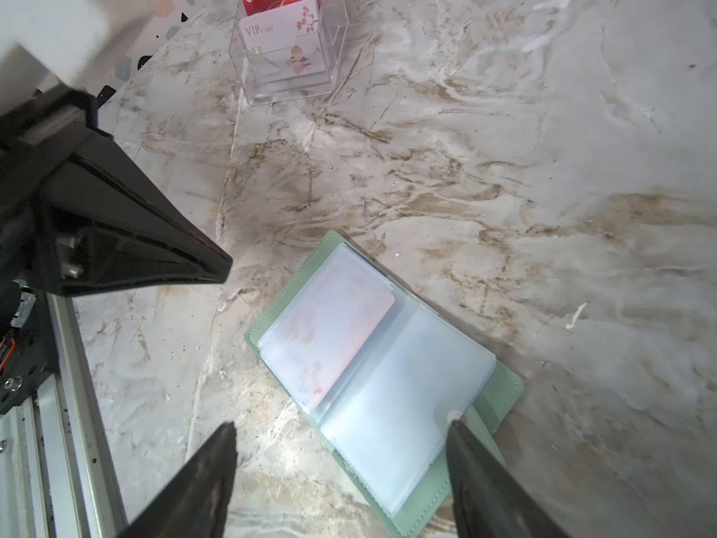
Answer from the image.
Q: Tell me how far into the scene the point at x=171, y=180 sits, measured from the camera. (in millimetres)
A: 326
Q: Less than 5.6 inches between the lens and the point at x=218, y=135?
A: No
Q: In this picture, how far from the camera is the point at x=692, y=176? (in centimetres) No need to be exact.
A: 19
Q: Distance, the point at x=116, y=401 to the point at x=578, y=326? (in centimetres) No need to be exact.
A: 34
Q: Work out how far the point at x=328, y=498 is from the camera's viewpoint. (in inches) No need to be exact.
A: 7
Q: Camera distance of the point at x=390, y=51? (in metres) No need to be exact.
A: 0.30
